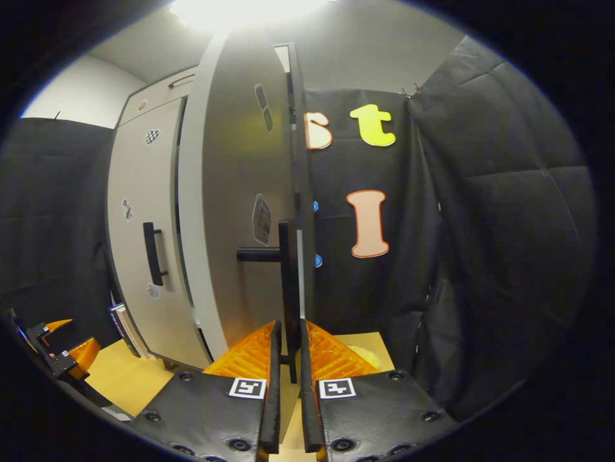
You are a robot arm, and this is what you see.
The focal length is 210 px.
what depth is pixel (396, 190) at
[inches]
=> Estimated at 33.1 in.
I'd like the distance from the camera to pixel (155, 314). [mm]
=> Somewhere near 162 mm.
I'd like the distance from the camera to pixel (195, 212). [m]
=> It's 0.094 m away.
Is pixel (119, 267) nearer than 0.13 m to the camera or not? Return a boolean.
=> false
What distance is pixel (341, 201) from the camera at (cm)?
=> Somewhere near 85.1 cm.
